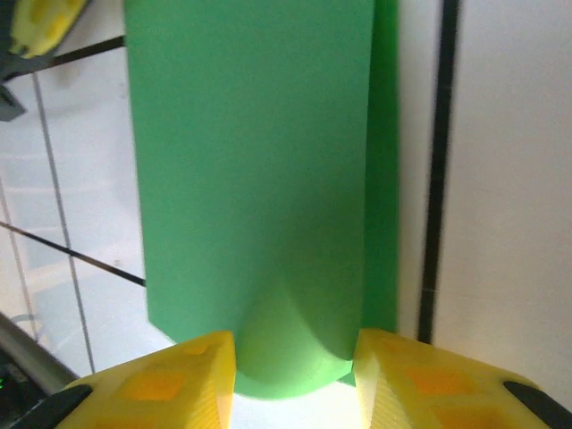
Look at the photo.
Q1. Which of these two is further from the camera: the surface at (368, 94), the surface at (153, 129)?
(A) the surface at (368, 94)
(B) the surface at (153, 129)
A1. (B)

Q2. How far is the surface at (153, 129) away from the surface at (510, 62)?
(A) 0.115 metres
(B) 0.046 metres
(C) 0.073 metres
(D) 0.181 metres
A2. (A)

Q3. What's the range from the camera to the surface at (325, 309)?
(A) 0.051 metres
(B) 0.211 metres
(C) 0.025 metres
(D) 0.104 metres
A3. (D)

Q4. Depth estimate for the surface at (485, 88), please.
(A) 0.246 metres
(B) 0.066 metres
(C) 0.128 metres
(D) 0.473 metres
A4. (B)

